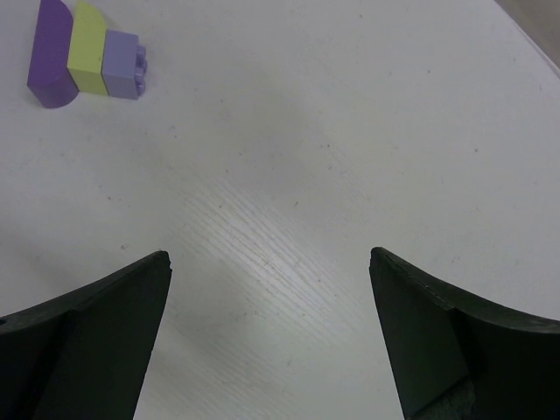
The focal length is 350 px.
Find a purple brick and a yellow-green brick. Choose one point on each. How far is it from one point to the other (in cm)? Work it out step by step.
Purple brick: pixel (125, 65), depth: about 22.1 cm
Yellow-green brick: pixel (90, 26), depth: about 21.8 cm
Difference across the image: about 3.1 cm
Depth difference = 22.1 - 21.8 = 0.3 cm
Distance = sqrt(difference across the image^2 + depth difference^2) = sqrt(3.1^2 + 0.3^2) = 3.1 cm
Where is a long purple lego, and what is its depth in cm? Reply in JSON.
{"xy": [51, 83], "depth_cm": 20.8}
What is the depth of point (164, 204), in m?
0.25
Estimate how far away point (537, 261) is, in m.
0.35
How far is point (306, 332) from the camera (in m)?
0.26
